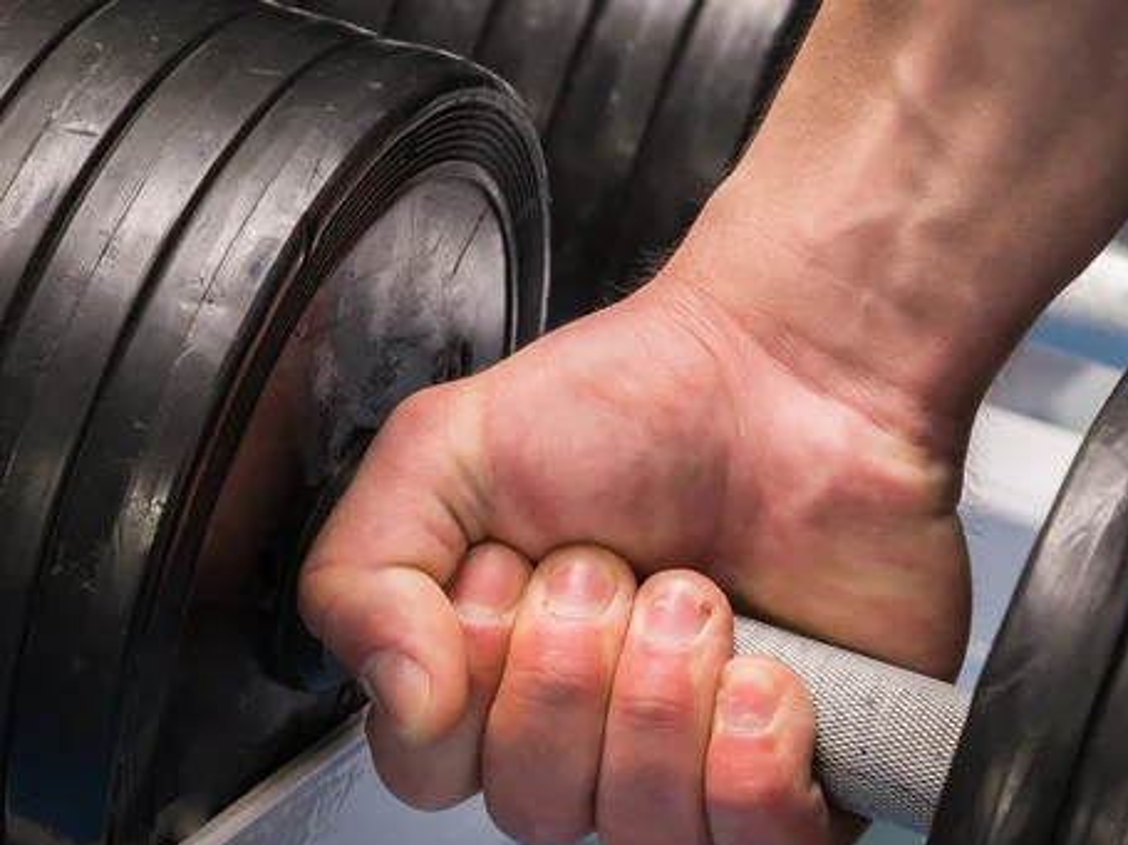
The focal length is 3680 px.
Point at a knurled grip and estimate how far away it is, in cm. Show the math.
Position in the image: (871, 727)
Endpoints: (747, 618), (938, 801)
Size in pixels = sqrt((938 - 747)^2 + (801 - 618)^2) = 265 px
True size: about 4.6 cm
Distance from the camera = focal length * true size / size in pixels = 3680 * 4.6 / 265 = 63.9 cm
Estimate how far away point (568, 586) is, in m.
0.666
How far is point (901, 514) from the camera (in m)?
0.694
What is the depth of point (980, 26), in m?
0.677
